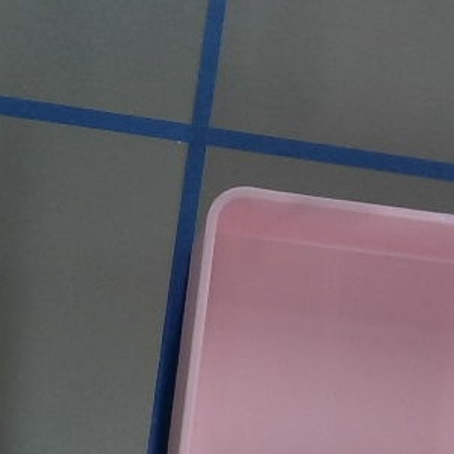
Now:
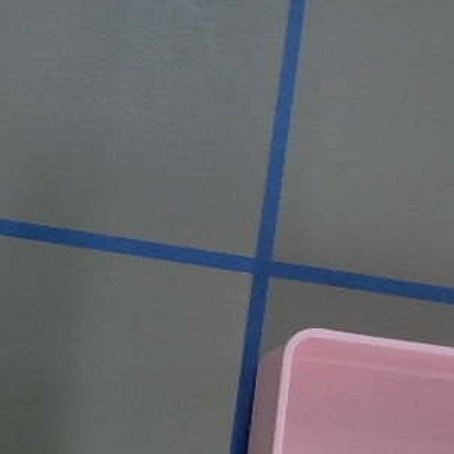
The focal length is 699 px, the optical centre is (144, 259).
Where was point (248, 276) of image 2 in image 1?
[183, 145]
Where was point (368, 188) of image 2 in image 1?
[319, 44]
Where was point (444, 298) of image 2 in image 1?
[400, 169]
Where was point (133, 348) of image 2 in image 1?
[54, 227]
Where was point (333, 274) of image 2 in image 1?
[278, 142]
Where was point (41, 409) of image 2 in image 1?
out of view
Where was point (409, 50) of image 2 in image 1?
out of view
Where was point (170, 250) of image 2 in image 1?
[94, 116]
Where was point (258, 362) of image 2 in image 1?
[193, 241]
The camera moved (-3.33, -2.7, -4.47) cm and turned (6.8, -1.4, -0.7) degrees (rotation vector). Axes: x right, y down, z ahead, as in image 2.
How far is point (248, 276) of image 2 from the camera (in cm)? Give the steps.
In image 1: (183, 145)
Lens distortion: small
Corrected for the turn = (183, 145) rotated by (-6.8, 1.4, 0.7) degrees = (200, 229)
Shift in x = 200 - 248 = -48 px
Pixels from centre = 200 - 144 = 56 px
Depth = (focal length * move right - pixels from centre * move ahead) / shift = (699 * (-3.33) - 56 * (-4.47)) / (-48) = (-2327.67 - (-250.32)) / (-48) = -2077.35 / (-48) = 43.3 cm
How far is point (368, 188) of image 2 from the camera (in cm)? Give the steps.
In image 1: (319, 44)
Lens distortion: small
Corrected for the turn = (319, 44) rotated by (-6.8, 1.4, 0.7) degrees = (334, 133)
Shift in y = 133 - 188 = -55 px
Pixels from centre = 133 - 259 = -126 px
Depth = (focal length * move down - pixels from centre * move ahead) / shift = (699 * (-2.7) - (-126) * (-4.47)) / (-55) = (-1887.3 - 563.22) / (-55) = -2450.52 / (-55) = 44.6 cm
